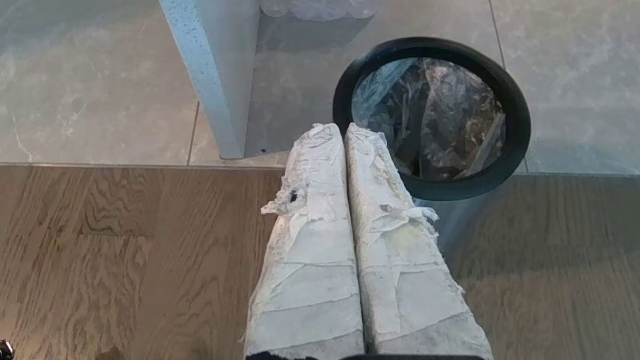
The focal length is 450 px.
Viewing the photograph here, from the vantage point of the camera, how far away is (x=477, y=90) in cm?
53.9

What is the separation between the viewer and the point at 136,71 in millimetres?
937

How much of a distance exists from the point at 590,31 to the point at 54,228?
1.186 metres

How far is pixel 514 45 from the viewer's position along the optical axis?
1003mm

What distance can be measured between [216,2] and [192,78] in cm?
10.7

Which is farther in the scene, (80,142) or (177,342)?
(80,142)

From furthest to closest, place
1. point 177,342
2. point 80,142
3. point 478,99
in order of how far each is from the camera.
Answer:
point 80,142 > point 177,342 > point 478,99

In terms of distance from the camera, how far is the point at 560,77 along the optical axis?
38.02 inches

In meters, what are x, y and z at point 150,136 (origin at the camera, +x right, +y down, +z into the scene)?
(-0.329, -0.084, 0.861)

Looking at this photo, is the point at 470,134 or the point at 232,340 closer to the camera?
the point at 470,134

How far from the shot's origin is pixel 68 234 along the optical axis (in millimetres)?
770

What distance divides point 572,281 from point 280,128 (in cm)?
57.6

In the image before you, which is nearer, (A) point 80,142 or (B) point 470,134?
(B) point 470,134

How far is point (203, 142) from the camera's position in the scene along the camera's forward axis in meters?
0.855

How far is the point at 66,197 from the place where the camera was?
0.803 metres

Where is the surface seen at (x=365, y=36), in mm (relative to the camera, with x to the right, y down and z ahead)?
(100, -319, 999)

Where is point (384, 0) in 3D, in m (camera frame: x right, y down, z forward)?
(0.150, -0.426, 1.060)

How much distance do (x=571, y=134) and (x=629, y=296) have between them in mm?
316

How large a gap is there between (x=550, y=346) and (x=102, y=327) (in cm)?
70.6

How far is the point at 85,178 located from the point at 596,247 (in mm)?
926

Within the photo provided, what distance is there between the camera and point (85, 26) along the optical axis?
3.279ft

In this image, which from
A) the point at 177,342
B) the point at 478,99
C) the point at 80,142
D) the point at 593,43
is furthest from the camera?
the point at 593,43

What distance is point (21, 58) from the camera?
95.7 centimetres
